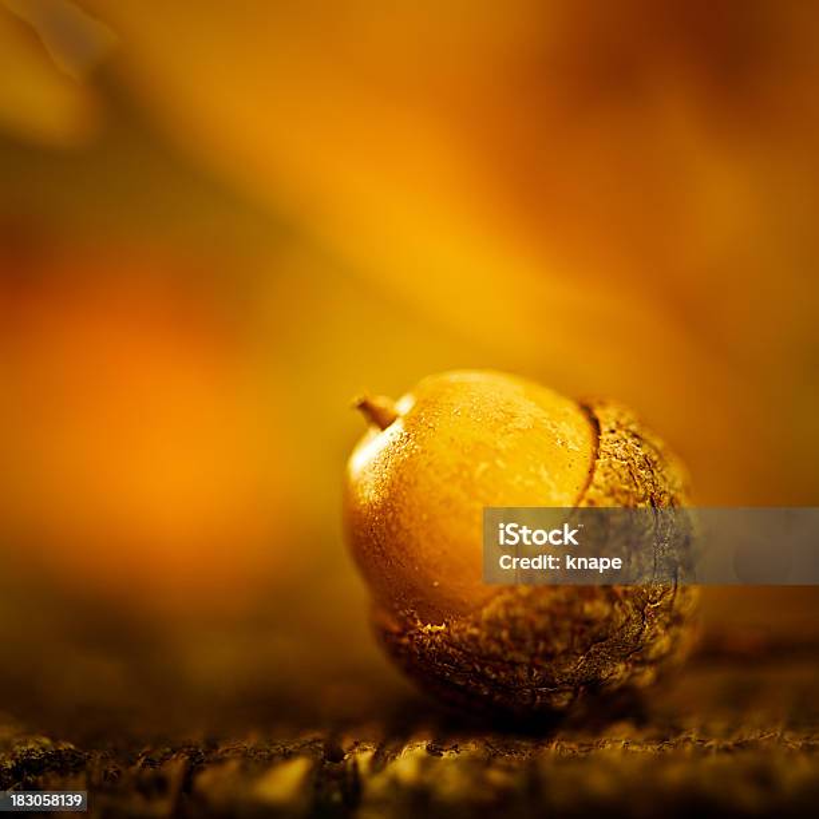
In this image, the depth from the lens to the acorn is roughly 63 millimeters.
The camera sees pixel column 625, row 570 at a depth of 63 millimeters.
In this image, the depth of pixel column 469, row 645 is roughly 63 millimeters.
